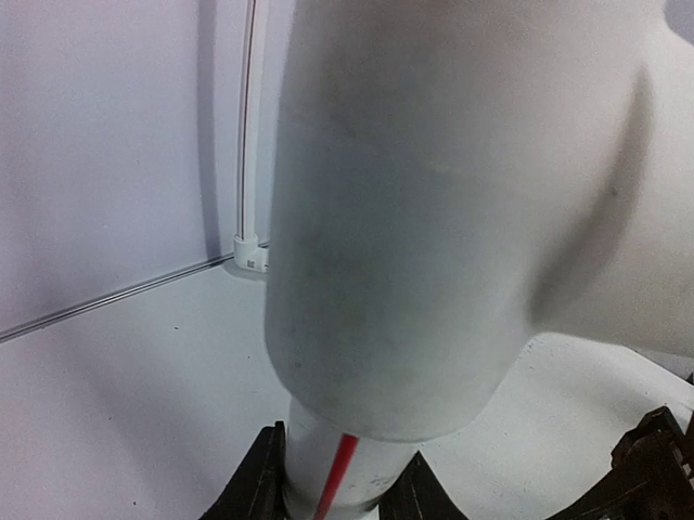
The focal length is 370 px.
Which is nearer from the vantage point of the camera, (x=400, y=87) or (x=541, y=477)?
(x=400, y=87)

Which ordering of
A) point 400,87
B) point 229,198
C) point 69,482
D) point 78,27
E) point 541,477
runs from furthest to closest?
point 229,198
point 78,27
point 541,477
point 69,482
point 400,87

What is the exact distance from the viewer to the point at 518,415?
341 mm

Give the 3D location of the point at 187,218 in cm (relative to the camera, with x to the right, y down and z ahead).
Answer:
(-22.7, -5.3, 52.5)

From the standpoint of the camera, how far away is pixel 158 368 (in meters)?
0.351

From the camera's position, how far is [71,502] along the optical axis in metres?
0.200

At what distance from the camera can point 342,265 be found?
0.051 meters

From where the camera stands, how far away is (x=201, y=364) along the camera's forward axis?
36.7 cm

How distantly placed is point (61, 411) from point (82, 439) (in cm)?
4.6

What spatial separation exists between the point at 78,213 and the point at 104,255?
0.073 m

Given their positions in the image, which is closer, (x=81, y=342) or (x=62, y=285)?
(x=81, y=342)

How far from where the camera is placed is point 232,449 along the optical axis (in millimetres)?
285

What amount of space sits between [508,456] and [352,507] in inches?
12.16

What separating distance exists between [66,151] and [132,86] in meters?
0.117

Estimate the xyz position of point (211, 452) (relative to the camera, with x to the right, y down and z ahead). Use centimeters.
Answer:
(-11.0, 17.4, 27.8)

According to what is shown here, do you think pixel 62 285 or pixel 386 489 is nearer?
pixel 386 489

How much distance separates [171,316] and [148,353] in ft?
0.226

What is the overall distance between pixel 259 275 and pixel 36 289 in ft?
1.083

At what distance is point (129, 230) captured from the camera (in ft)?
1.521

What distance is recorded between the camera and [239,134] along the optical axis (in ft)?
1.648

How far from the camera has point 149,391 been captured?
322mm

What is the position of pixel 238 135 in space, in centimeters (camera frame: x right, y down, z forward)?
(-14.9, -17.6, 52.2)

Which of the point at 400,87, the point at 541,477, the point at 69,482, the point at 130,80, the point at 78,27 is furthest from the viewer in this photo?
the point at 130,80
